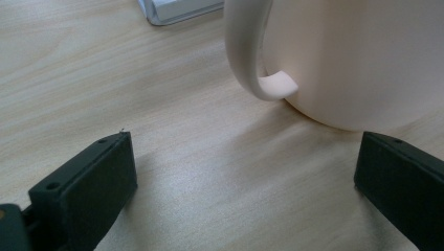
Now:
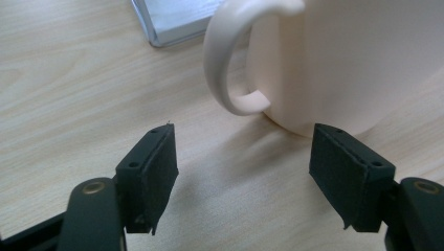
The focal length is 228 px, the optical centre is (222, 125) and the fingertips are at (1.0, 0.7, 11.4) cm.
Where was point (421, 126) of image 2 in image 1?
out of view
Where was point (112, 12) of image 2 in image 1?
out of view
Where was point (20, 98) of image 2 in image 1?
out of view
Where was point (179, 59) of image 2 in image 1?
[182, 39]
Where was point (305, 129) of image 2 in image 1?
[341, 123]
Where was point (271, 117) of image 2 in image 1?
[296, 106]
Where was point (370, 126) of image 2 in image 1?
[413, 120]
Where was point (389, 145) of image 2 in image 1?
[436, 140]
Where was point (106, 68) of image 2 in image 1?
[96, 49]
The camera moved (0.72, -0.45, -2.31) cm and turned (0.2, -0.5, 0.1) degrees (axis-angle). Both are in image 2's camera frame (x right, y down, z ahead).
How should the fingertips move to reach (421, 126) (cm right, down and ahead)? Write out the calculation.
Match in image 1: out of view, so can't triangulate
Estimated depth ≈ 13.5 cm
Right of the camera = (x − centre x) × depth ÷ focal length = (421 − 222) × 13.5 ÷ 228 = 11.8 cm
Down from the camera = (y − centre y) × depth ÷ focal length = (126 − 125) × 13.5 ÷ 228 = 0.1 cm
Offset = (right, down, depth) − fingertips = (11.8, 0.1, 13.5) − (1.0, 0.7, 11.4) = (10.8, -0.6, 2.1) cm
Would closing now pinch that exact spot? no
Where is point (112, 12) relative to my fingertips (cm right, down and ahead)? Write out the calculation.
Match in image 1: out of view, so can't triangulate
Estimated depth ≈ 18.1 cm
Right of the camera = (x − centre x) × depth ÷ focal length = (112 − 222) × 18.1 ÷ 228 = -8.7 cm
Down from the camera = (y − centre y) × depth ÷ focal length = (12 − 125) × 18.1 ÷ 228 = -9.0 cm
Offset = (right, down, depth) − fingertips = (-8.7, -9.0, 18.1) − (1.0, 0.7, 11.4) = (-9.7, -9.7, 6.7) cm
Would closing now pinch that exact spot? no
